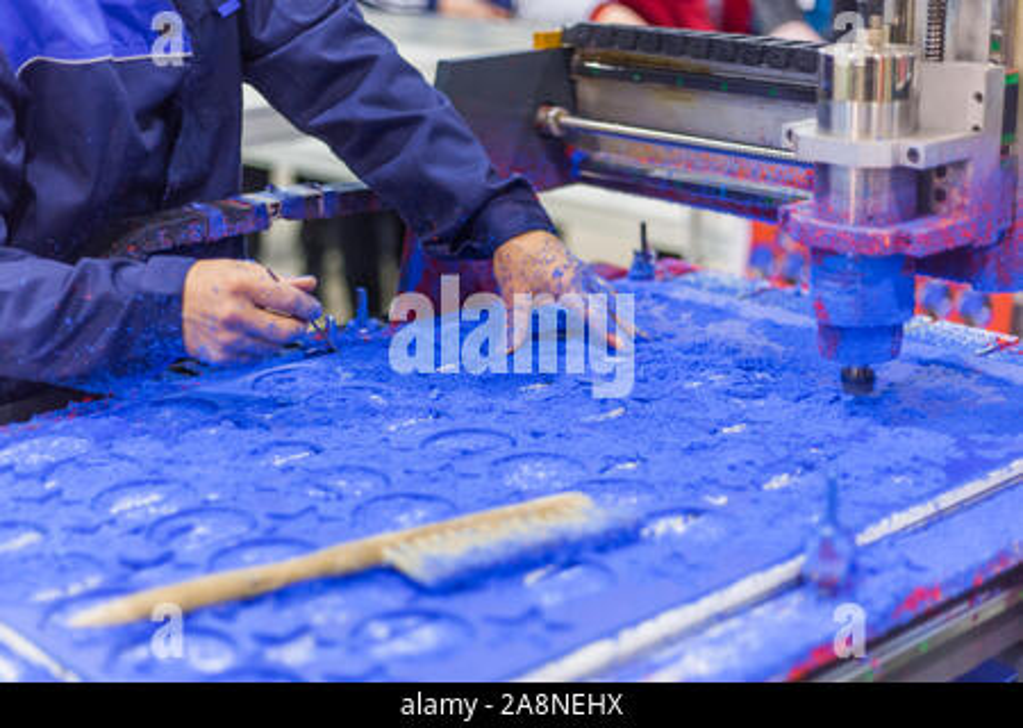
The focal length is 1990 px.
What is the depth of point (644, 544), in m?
1.236
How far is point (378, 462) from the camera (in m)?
1.348
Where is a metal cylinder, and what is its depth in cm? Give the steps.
Location: (865, 201)
Edge pixels: (860, 365), (874, 23)
Apparent span = sqrt((874 - 860)^2 + (365 - 23)^2) = 342 px
True span ≈ 23.0 cm
Distance from the camera = focal length * true span / apparent span = 1990 * 23.0 / 342 = 133.8 cm
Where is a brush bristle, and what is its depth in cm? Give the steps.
Location: (508, 544)
Edge pixels: (387, 563), (633, 519)
Apparent span = sqrt((633 - 387)^2 + (563 - 519)^2) = 250 px
True span ≈ 15.1 cm
Distance from the camera = focal length * true span / apparent span = 1990 * 15.1 / 250 = 120.2 cm
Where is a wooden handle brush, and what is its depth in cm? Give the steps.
Location: (394, 551)
Edge pixels: (71, 619), (626, 519)
Apparent span = sqrt((626 - 71)^2 + (619 - 519)^2) = 564 px
True span ≈ 34.0 cm
Distance from the camera = focal length * true span / apparent span = 1990 * 34.0 / 564 = 120.0 cm
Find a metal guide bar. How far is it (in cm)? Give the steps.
Location: (655, 135)
Edge pixels: (539, 117), (801, 162)
Apparent span = sqrt((801 - 539)^2 + (162 - 117)^2) = 266 px
True span ≈ 24.5 cm
Distance from the camera = focal length * true span / apparent span = 1990 * 24.5 / 266 = 183.3 cm
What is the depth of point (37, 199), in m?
1.562
